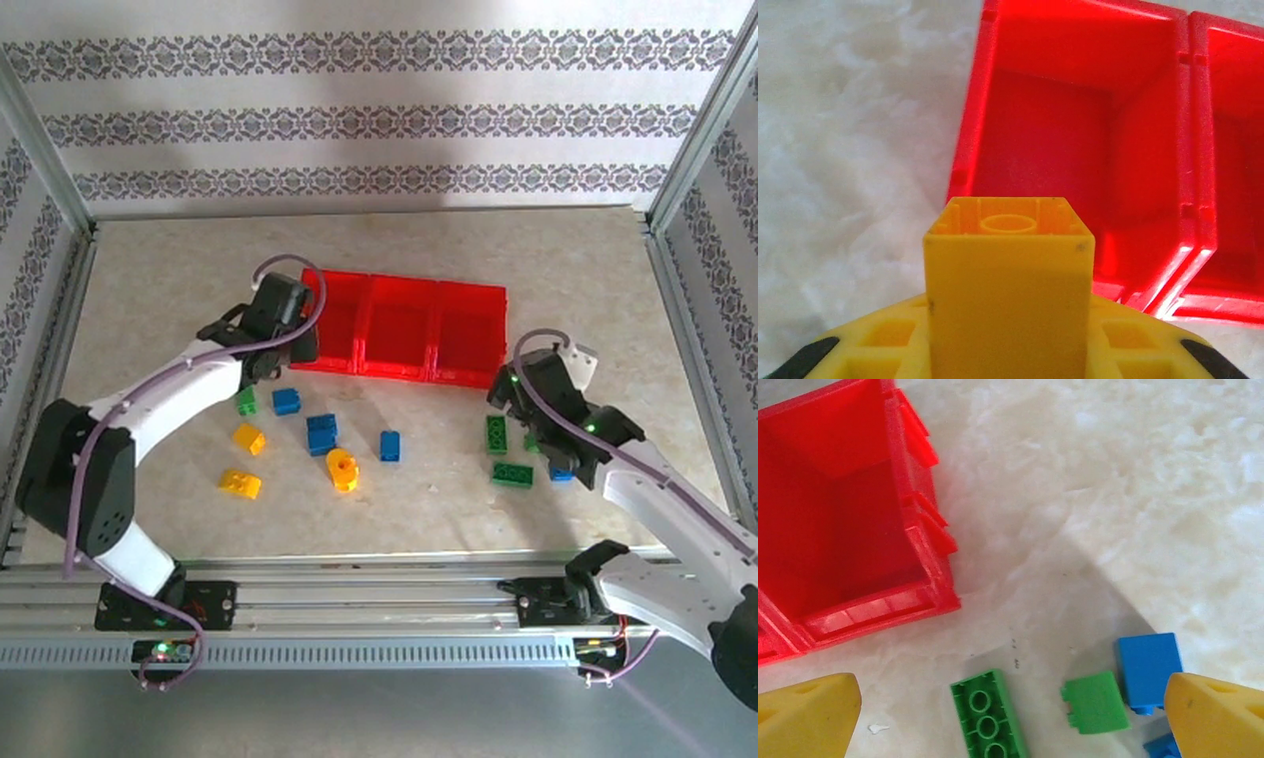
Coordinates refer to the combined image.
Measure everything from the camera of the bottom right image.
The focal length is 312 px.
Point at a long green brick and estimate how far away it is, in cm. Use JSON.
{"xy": [988, 719], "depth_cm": 19.9}
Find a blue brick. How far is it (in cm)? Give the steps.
Position in the image: (1147, 669)
Edge pixels: (1146, 634), (1154, 709)
Apparent size = √((1154 − 1146)² + (709 − 634)²) = 75 px
True size ≈ 4.1 cm
Distance from the camera = focal length × true size / apparent size = 312 × 4.1 / 75 = 17.1 cm
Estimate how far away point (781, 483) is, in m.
0.229
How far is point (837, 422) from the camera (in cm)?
24.9
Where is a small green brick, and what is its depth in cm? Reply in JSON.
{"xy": [1096, 701], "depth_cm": 17.6}
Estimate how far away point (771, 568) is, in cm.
19.6
